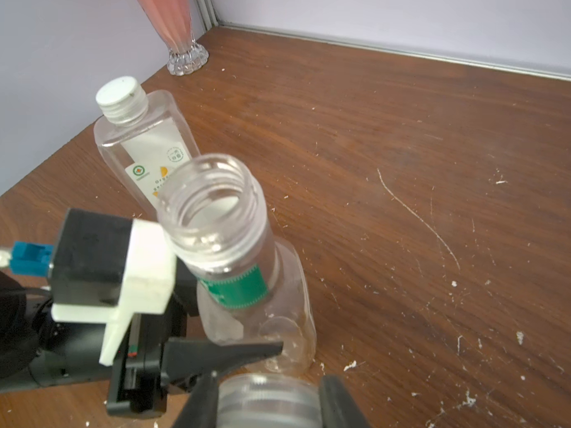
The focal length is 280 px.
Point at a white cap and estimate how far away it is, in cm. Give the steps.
Location: (120, 97)
Edge pixels: (102, 111), (142, 89)
Span in pixels = √((142 − 102)² + (111 − 89)²) = 46 px
True span ≈ 3.9 cm
Distance from the camera = focal length × true span ÷ span in pixels = 280 × 3.9 ÷ 46 = 23.7 cm
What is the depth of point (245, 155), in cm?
41.6
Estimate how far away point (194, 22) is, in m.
0.666
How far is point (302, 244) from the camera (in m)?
0.317
